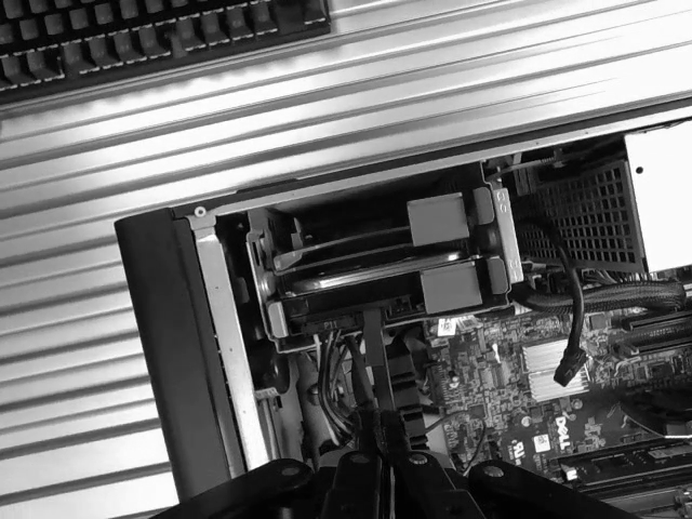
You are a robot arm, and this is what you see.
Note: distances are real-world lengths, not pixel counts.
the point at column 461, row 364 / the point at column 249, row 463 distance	202 millimeters
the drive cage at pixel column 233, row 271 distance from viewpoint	192 millimeters
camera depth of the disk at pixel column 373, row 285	206 millimeters
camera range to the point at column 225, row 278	188 millimeters
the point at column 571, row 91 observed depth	353 millimeters
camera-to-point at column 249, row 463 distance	192 millimeters
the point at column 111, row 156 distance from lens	360 millimeters
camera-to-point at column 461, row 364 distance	341 millimeters
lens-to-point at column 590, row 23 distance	351 millimeters
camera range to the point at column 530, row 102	354 millimeters
